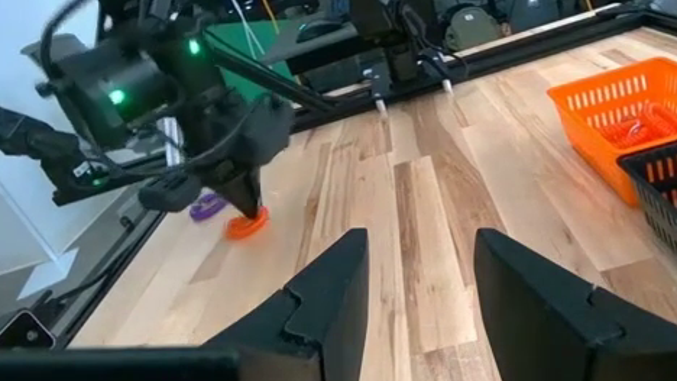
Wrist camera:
How far from the camera would you say point x=469, y=126 is?
A: 35 cm
B: 55 cm
C: 22 cm
D: 88 cm
B
the depth at point x=61, y=155?
A: 82 cm
B: 38 cm
A
In the actual world, point x=339, y=165 is how far from point x=582, y=73?
A: 34 cm
B: 50 cm
A
